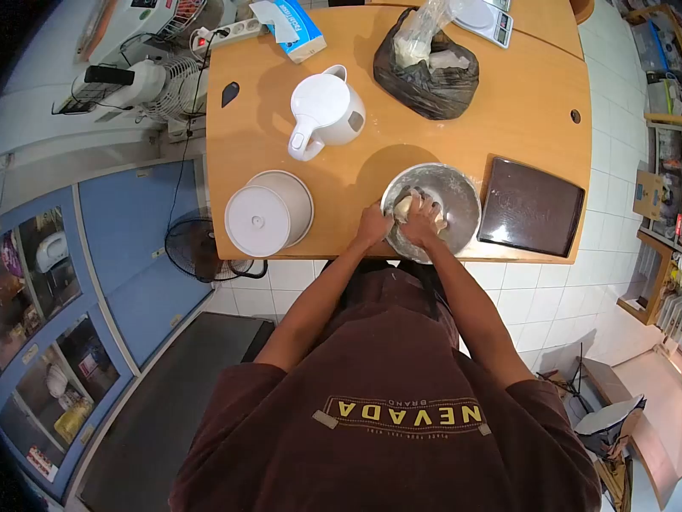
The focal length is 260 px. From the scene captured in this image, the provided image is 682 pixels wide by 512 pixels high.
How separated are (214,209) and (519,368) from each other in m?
0.791

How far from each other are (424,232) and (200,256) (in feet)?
3.834

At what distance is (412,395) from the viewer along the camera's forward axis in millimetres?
244

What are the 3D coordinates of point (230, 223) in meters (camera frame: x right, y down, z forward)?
(-0.262, -0.078, 0.579)

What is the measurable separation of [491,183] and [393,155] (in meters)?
0.273

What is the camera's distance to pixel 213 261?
1.300 m

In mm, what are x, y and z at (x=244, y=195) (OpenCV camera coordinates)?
(-222, -139, 562)

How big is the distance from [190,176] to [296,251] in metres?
1.122

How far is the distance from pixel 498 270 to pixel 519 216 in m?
0.915

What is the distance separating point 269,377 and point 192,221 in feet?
3.755

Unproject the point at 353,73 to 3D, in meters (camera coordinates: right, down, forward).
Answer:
(0.021, -0.457, 0.541)

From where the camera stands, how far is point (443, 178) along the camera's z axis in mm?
598

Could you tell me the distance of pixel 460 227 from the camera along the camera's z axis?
0.619 meters

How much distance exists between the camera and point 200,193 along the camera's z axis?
4.507 ft

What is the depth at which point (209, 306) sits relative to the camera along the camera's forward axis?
1561mm

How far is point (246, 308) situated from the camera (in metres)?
1.763

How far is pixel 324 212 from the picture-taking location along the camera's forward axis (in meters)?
0.675

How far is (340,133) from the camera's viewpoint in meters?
0.545
